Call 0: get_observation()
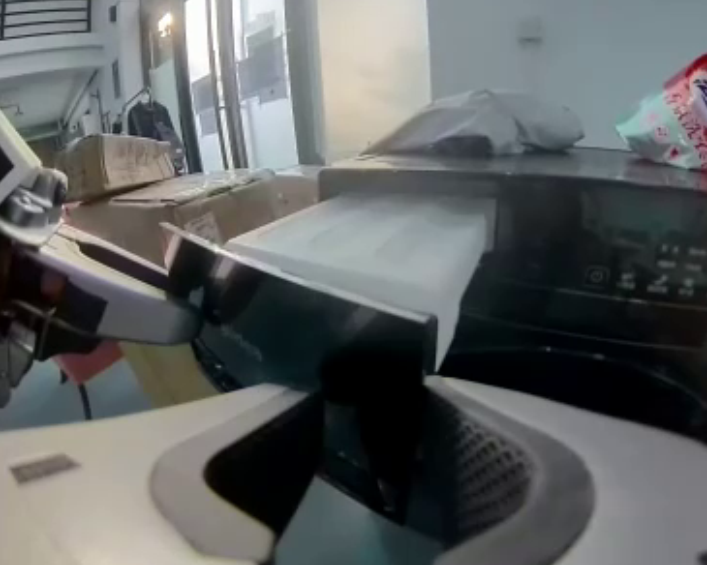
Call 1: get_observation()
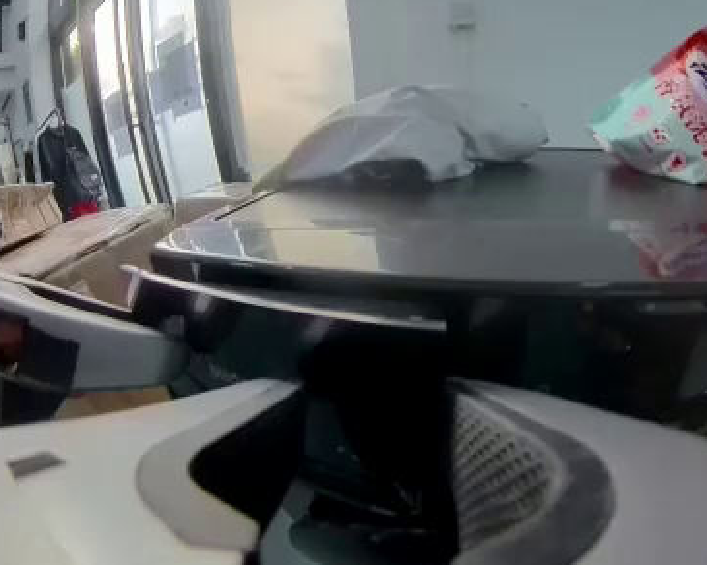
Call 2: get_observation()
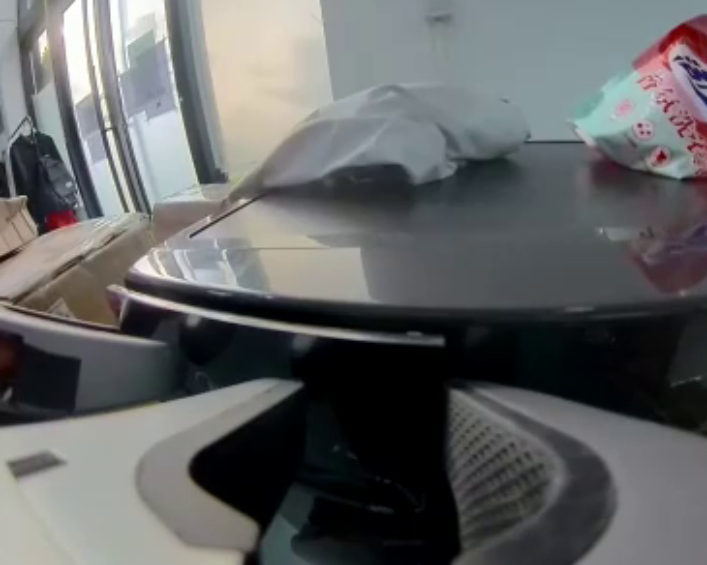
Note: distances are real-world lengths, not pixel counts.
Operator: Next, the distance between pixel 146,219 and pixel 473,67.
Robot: About 97.4 centimetres
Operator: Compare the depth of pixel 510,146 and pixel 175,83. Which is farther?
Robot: Pixel 175,83
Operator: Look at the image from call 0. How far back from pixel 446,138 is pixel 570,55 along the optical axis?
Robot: About 27.1 centimetres
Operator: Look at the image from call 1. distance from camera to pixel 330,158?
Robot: About 27.3 centimetres
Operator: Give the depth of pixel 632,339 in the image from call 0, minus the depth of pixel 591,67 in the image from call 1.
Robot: -36.2 centimetres
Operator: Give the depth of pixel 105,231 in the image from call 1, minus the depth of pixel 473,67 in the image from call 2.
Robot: -22.2 centimetres
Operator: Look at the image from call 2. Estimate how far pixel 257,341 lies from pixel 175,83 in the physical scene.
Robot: About 190.0 centimetres
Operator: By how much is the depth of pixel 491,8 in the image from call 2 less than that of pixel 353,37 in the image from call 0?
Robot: 72.1 centimetres
